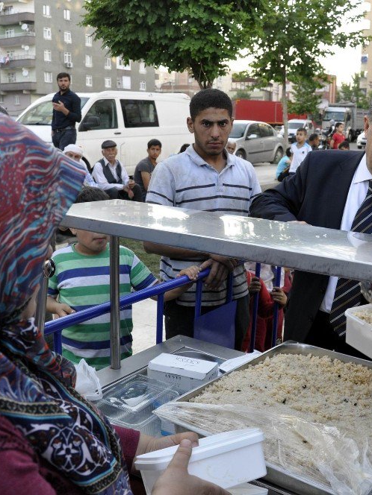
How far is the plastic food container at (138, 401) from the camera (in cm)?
189.1
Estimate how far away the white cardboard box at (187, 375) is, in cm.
201.0
